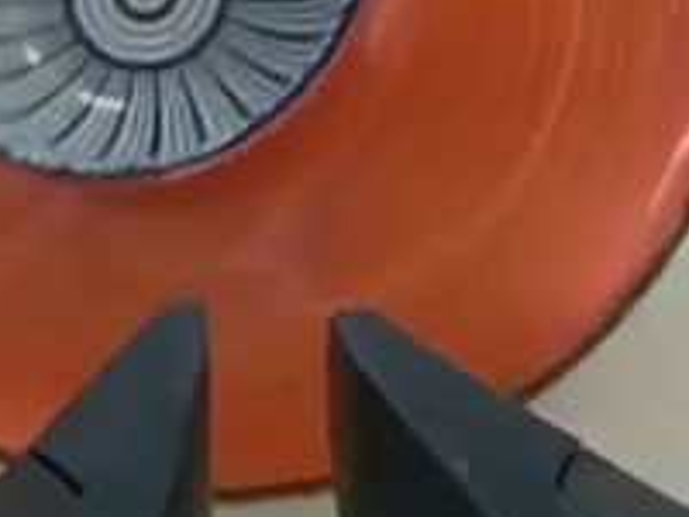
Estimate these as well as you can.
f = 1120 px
What's the distance from my viewpoint to the spot at x=260, y=329 (meters)? No need to be exact. Return JSON.

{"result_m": 0.28}

Say the depth of the spot at x=163, y=84. I need it in meters. No need to be exact. Return JSON.

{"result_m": 0.29}

What's the spatial distance between the spot at x=163, y=84 and the spot at x=542, y=8 (meters)? No need to be exact. Return JSON.

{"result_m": 0.10}

How far back from the lens is the spot at x=1, y=349 (meters)? No need to be exact. Return JSON.

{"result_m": 0.28}

Which is further into the scene, the spot at x=167, y=467 or the spot at x=604, y=222? Return JSON.

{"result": "spot at x=604, y=222"}

Camera distance of the spot at x=542, y=8 (meters)? No need to be exact. Return JSON.

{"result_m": 0.29}

What is the distance between the camera and the spot at x=74, y=84 (meters)? No need to be exact. Return JSON.

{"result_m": 0.28}

